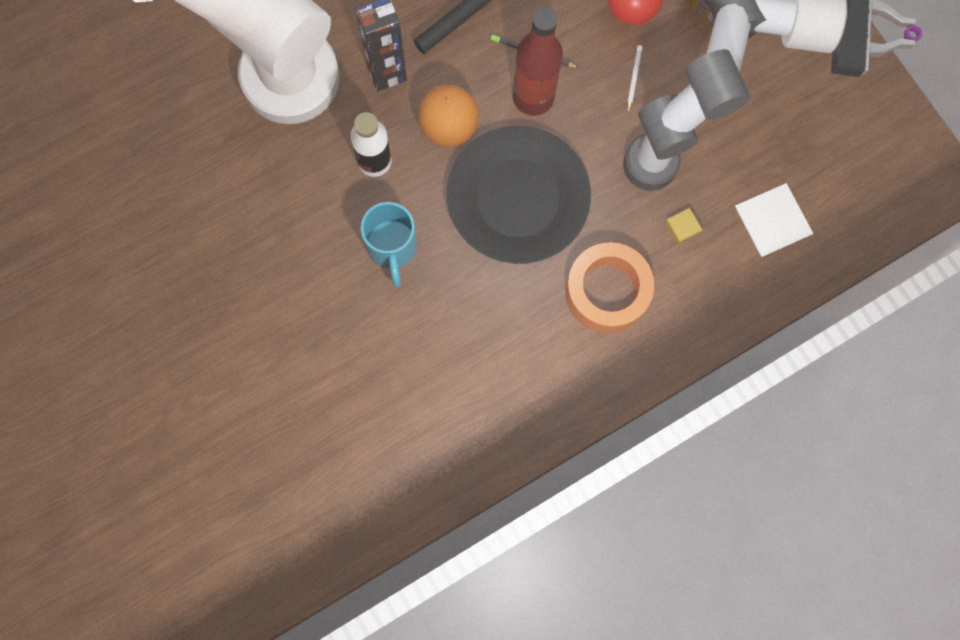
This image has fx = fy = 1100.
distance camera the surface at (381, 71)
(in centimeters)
151 centimeters
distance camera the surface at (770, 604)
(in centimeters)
220 centimeters
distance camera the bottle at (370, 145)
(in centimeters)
144 centimeters
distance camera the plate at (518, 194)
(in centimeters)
153 centimeters
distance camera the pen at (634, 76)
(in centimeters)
157 centimeters
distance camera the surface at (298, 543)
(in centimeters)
143 centimeters
